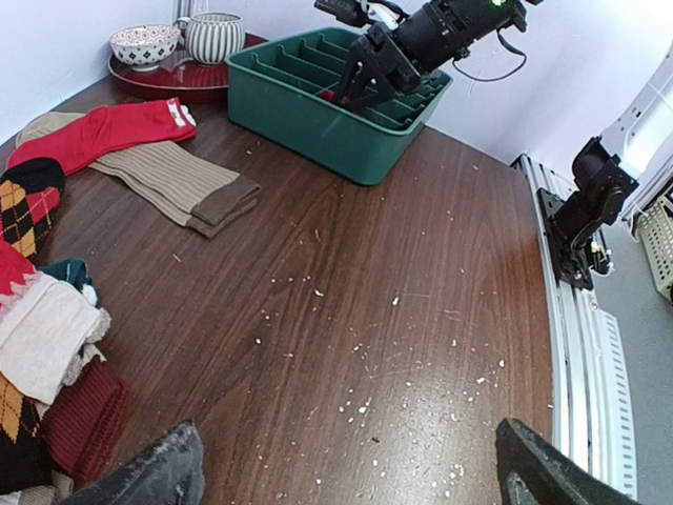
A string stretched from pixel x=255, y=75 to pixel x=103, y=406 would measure 0.338 meters.
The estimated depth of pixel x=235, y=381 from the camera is 0.228 meters.
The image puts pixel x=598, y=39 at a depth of 0.418 meters.
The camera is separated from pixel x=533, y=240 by 0.433 meters.
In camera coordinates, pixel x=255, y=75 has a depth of 0.336 meters.
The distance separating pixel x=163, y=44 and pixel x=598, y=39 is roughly 0.710 meters.
